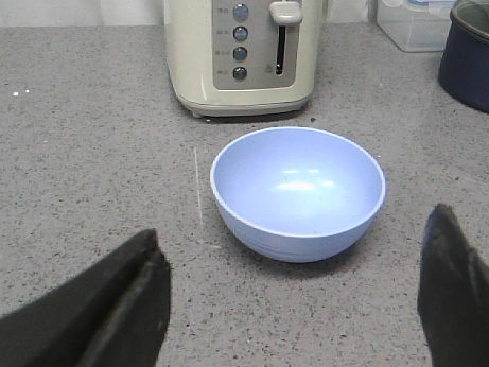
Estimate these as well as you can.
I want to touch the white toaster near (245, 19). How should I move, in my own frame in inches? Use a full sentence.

To touch the white toaster near (245, 19), the robot must shift its gripper 1.9 inches left, 0.9 inches up and 15.5 inches forward.

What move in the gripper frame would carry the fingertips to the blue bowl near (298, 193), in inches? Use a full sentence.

The fingertips will meet the blue bowl near (298, 193) after a gripper-frame move of 0.1 inches left, 4.6 inches down and 12.4 inches forward.

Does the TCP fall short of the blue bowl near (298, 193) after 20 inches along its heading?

nope

